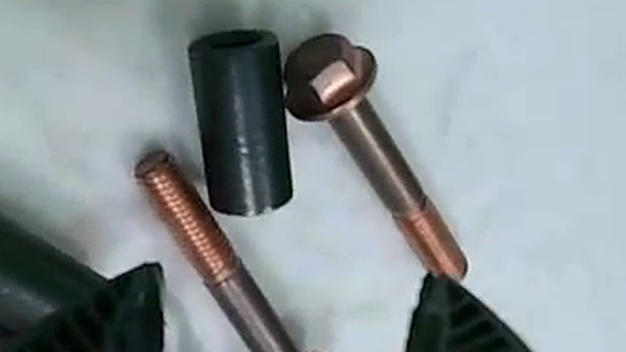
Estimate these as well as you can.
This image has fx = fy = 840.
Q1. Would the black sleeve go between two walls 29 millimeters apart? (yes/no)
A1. Yes.

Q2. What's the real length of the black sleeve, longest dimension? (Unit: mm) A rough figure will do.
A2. ~36 millimeters.

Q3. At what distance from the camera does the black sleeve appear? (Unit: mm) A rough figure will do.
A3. ~156 millimeters.

